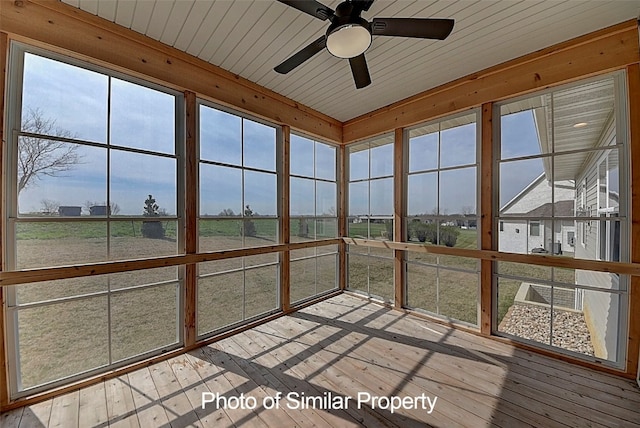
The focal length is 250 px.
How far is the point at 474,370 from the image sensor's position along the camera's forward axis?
2.21m

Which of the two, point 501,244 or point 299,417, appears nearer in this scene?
point 299,417

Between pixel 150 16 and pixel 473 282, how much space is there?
404 cm

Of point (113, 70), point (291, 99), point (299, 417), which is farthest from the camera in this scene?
point (291, 99)

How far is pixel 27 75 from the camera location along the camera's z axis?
1845 millimetres

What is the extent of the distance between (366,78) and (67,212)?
2.62 meters

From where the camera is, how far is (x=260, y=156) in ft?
10.7

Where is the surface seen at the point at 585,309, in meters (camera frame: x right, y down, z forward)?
(2.47, 0.89, 2.35)

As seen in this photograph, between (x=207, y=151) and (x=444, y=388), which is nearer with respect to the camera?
(x=444, y=388)

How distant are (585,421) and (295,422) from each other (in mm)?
1926

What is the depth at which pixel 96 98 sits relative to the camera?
2.12 metres

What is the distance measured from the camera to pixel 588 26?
81.9 inches

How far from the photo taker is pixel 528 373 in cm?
217

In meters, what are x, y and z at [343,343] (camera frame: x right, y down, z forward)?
(0.25, 1.38, 2.69)

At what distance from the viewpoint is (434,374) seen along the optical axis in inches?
85.0

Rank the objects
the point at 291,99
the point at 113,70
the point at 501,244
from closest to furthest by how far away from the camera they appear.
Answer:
the point at 113,70, the point at 501,244, the point at 291,99

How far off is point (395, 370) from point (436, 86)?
3164 mm

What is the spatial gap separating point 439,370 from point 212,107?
3.45 m

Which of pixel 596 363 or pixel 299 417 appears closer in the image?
pixel 299 417

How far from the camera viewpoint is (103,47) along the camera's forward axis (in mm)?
2045

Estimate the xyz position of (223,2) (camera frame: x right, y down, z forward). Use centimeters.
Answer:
(-71, -155, 185)

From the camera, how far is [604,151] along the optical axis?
226 centimetres

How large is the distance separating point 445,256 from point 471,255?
0.35 m
